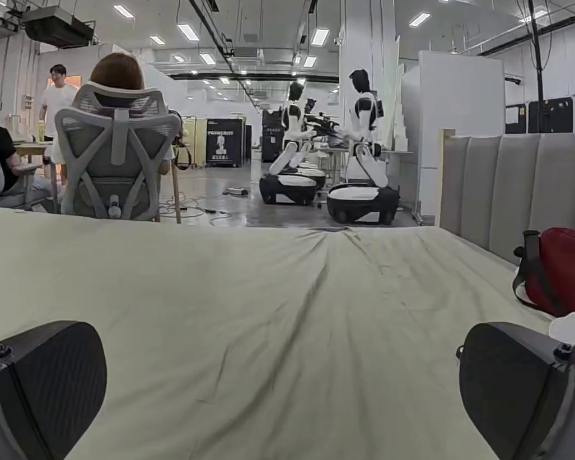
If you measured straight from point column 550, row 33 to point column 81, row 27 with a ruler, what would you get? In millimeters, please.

10712 mm

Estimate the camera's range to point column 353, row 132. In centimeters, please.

285.1 cm

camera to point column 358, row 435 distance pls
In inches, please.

12.3 in

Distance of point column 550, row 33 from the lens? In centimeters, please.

450.8 cm

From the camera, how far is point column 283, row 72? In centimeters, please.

779.5 cm

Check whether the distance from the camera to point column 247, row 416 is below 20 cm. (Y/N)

N

